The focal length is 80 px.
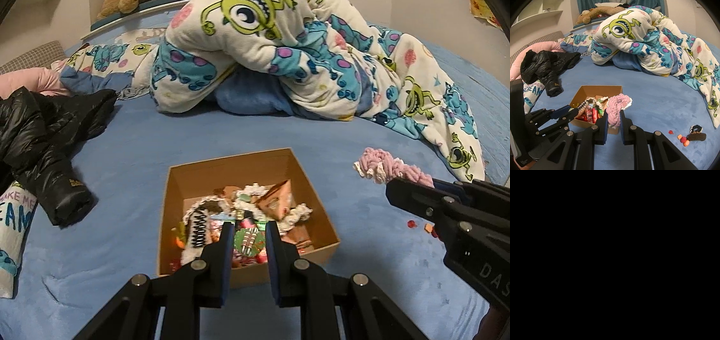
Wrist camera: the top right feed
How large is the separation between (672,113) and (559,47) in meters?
1.394

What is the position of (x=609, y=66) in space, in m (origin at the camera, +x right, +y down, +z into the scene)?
(-0.035, -0.201, 0.658)

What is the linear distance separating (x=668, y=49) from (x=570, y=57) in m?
0.927

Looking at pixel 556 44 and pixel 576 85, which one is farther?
pixel 556 44

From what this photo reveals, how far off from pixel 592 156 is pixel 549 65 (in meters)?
0.720

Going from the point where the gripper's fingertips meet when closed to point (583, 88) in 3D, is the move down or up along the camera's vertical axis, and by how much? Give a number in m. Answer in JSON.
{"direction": "up", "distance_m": 0.048}

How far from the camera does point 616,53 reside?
0.549 meters

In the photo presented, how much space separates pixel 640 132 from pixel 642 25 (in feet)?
1.657

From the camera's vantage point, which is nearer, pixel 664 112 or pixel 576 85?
pixel 664 112

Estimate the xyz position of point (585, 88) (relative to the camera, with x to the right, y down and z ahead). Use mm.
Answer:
(-137, -6, 382)

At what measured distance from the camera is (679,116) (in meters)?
0.251

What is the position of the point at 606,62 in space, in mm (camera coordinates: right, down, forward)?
(-65, -262, 729)

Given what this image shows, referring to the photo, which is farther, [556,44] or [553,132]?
[556,44]

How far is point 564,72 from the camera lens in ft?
2.301

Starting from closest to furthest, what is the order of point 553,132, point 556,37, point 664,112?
point 553,132 → point 664,112 → point 556,37

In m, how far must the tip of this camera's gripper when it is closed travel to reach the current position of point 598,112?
0.172

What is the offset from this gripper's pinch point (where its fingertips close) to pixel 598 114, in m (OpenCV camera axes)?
(-0.057, 0.052, 0.153)

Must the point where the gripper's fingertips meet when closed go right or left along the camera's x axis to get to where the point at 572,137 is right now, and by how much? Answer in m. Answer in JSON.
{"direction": "left", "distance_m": 0.038}

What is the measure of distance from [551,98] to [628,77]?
1.798ft

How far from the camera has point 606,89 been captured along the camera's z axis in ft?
1.161

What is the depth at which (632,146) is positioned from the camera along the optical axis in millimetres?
215

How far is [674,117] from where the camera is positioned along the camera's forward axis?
25.3cm

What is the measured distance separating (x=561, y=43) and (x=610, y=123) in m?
1.295

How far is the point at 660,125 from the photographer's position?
250 mm

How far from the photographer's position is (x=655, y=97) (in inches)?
13.87

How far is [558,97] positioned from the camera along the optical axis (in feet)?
1.445

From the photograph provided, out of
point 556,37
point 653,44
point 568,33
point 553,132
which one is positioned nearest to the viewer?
point 553,132
